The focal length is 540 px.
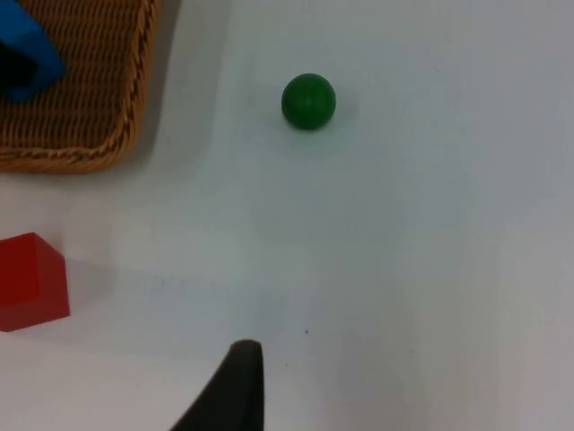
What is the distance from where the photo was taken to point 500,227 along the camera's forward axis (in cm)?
42.0

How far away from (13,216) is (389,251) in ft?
0.968

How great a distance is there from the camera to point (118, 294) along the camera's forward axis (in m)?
0.407

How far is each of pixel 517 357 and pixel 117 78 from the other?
383 millimetres

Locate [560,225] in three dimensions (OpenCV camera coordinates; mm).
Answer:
(208, -4, 419)

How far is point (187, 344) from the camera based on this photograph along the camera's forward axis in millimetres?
390

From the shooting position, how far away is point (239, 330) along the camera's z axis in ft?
1.288

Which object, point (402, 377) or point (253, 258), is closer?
point (402, 377)

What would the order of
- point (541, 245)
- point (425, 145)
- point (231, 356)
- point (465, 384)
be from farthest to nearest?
1. point (425, 145)
2. point (541, 245)
3. point (465, 384)
4. point (231, 356)

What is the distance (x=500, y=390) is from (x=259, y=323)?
0.170 metres

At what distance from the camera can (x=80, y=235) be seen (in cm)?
42.7

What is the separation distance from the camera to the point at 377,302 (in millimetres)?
399

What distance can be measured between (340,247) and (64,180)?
23.0 cm

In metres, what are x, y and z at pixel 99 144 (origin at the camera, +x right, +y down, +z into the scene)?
(-0.150, -0.070, 0.443)

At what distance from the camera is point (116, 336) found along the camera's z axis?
0.394 metres

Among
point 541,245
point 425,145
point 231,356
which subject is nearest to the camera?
point 231,356

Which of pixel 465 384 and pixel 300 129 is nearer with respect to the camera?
pixel 465 384

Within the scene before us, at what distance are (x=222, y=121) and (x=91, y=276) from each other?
0.544ft

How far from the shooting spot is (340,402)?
1.217ft

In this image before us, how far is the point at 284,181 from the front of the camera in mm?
441

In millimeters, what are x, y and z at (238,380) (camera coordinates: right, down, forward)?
(-8, 26, 97)

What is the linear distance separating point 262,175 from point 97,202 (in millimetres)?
133
